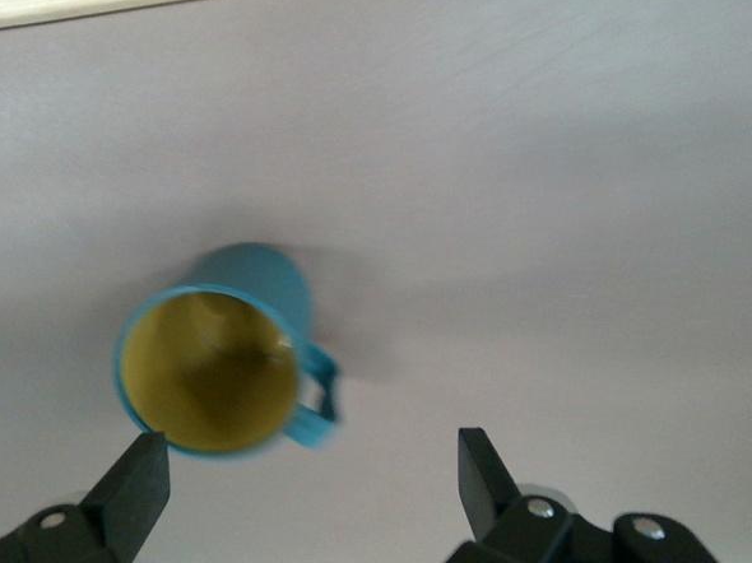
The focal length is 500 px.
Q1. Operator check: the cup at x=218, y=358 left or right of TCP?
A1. left

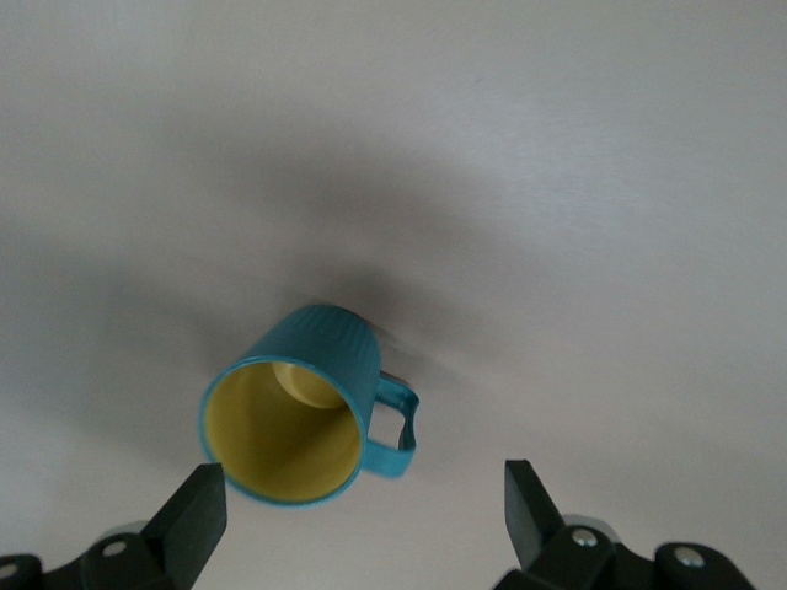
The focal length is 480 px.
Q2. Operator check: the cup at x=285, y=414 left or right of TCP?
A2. left

